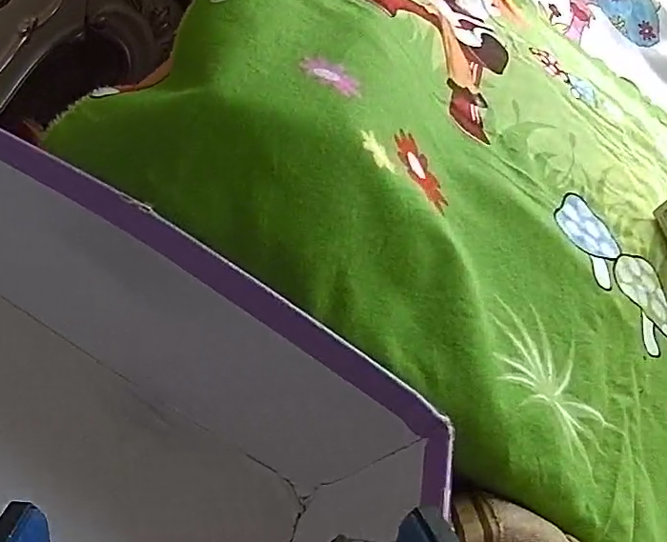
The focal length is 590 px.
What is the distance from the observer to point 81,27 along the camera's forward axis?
0.480 meters

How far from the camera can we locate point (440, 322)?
0.652 feet

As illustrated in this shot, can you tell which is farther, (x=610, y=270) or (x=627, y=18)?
(x=627, y=18)

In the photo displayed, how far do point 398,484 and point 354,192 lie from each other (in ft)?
0.322

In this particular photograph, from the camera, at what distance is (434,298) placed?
0.201 metres

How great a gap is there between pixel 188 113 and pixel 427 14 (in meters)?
0.200

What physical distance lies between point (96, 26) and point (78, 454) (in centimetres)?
42.7

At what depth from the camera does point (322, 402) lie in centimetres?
19.9

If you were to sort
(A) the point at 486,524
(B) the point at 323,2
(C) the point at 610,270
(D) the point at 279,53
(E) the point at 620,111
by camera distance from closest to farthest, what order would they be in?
(A) the point at 486,524 → (D) the point at 279,53 → (B) the point at 323,2 → (C) the point at 610,270 → (E) the point at 620,111

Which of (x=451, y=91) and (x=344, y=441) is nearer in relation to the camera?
(x=344, y=441)

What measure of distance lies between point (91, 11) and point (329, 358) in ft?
1.487

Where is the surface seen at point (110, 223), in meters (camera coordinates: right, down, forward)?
(-0.072, -0.017, 0.181)

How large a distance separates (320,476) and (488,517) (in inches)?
3.33

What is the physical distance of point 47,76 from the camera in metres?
0.464

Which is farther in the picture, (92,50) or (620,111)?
(92,50)

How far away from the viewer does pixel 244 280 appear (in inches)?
6.96

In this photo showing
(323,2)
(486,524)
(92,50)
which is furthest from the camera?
(92,50)

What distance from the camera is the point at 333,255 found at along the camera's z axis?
191 millimetres

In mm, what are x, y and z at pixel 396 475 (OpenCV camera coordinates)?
(23, 69, 192)

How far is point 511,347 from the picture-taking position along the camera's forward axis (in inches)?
8.43

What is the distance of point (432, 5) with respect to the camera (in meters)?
0.342

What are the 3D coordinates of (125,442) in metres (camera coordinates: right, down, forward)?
(-0.092, 0.076, 0.242)

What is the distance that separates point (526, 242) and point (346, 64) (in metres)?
0.108
